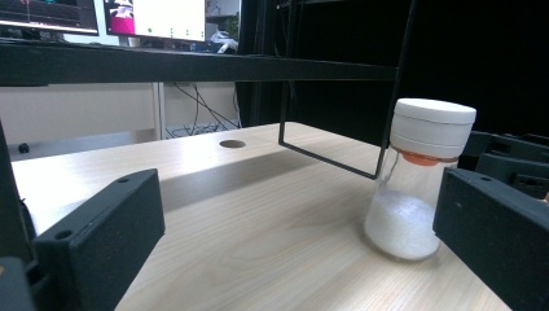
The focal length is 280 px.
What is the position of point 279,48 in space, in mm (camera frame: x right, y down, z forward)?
(24, -574, 1502)

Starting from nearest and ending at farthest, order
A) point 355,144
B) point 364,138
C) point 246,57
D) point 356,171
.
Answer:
point 246,57, point 356,171, point 355,144, point 364,138

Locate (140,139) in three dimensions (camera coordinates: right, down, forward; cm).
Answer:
(-81.3, -10.1, 170.1)

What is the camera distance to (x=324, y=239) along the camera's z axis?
0.881ft

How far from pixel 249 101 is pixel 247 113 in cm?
8.3

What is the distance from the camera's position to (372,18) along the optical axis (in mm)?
1163

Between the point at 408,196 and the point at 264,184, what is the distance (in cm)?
19.1

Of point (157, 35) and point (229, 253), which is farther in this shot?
point (157, 35)

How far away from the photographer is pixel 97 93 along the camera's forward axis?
4.692 feet

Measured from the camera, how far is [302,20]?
1.415m

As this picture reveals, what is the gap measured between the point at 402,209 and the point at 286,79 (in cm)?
14.0

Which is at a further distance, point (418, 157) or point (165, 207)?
point (165, 207)

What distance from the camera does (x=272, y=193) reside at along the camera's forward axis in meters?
0.348

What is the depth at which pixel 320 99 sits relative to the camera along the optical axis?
136.2 centimetres

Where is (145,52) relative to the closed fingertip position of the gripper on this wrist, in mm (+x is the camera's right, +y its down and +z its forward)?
(-75, -60, 28)

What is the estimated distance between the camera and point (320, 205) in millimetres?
330

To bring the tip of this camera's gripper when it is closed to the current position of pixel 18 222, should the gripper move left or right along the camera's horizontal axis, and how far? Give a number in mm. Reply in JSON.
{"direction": "left", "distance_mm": 122}

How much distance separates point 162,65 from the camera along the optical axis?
149 mm

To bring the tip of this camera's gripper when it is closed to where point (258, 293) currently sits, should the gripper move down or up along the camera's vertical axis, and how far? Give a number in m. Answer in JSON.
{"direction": "down", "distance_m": 0.090}

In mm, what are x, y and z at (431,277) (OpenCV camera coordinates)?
(130, 101, 231)

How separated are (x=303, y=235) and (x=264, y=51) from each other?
4.415ft

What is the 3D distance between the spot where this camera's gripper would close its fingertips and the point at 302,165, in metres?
0.341

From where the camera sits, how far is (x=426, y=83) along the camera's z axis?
3.463 feet

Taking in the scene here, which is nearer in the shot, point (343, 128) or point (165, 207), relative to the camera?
point (165, 207)

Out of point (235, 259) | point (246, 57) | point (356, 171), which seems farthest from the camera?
point (356, 171)

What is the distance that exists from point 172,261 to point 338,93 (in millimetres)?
1178

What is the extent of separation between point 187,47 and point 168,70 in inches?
79.01
